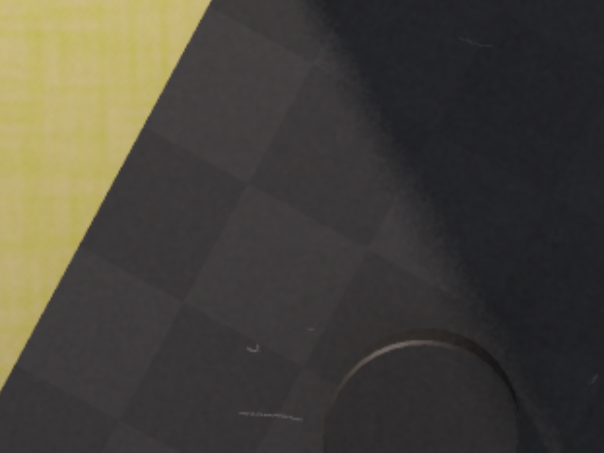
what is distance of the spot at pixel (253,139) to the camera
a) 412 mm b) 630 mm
a) 412 mm

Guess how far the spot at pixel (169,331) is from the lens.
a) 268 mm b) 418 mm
b) 418 mm

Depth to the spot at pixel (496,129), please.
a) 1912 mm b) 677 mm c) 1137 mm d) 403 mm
d) 403 mm

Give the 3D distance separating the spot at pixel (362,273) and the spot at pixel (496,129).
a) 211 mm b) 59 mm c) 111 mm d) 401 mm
b) 59 mm

